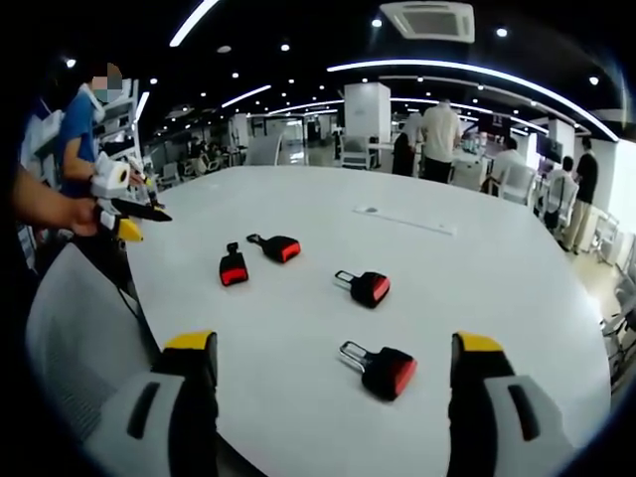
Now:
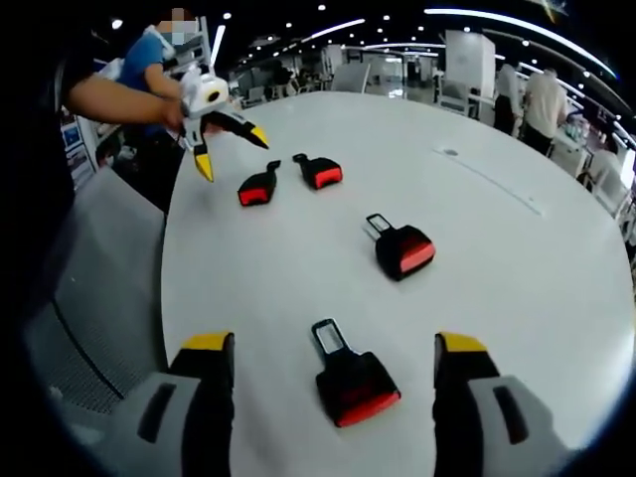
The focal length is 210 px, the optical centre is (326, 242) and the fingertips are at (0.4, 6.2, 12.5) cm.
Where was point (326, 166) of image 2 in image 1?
[286, 242]
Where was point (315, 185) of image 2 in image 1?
[282, 259]
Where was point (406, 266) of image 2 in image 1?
[377, 296]
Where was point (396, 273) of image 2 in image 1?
[371, 303]
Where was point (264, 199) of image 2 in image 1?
[245, 276]
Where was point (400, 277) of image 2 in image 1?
[374, 305]
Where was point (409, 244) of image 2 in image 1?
[375, 282]
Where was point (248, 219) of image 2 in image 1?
[236, 296]
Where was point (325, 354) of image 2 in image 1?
[358, 360]
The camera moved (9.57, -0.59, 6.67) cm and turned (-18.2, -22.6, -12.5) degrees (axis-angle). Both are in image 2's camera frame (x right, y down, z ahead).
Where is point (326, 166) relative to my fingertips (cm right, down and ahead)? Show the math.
Match in image 1: (286, 242)
Lens distortion: small
With the camera's turn undone = (286, 242) rotated by (18.2, 22.6, 12.5) degrees = (379, 173)
Disparity in x = 379 - 326 = 53 px
Pixels from centre = 379 - 326 = 53 px
Depth = (focal length * move right - pixels from centre * move ahead) / disparity = (210 * 9.57 - 53 * 6.67) / 53 = (2009.7 - 353.51) / 53 = 1656.19 / 53 = 31.2 cm
Right of the camera ~ 0.0 cm
Down from the camera ~ -11.9 cm
From the fingertips = (right, down, depth) - fingertips = (0.0, -11.9, 31.2) - (0.4, 6.2, 12.5) = (-0.4, -18.1, 18.7) cm
Between the fingers? no
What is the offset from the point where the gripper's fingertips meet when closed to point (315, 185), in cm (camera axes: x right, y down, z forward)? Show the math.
Match in image 1: (282, 259)
Lens distortion: small
With the camera's turn undone = (282, 259) rotated by (18.2, 22.6, 12.5) degrees = (371, 190)
Disparity in x = 371 - 315 = 56 px
Pixels from centre = 371 - 326 = 45 px
Depth = (focal length * move right - pixels from centre * move ahead) / disparity = (210 * 9.57 - 45 * 6.67) / 56 = (2009.7 - 300.15) / 56 = 1709.55 / 56 = 30.5 cm
Right of the camera ~ -1.6 cm
Down from the camera ~ -8.6 cm
From the fingertips = (right, down, depth) - fingertips = (-1.6, -8.6, 30.5) - (0.4, 6.2, 12.5) = (-2.0, -14.8, 18.0) cm
Between the fingers? no
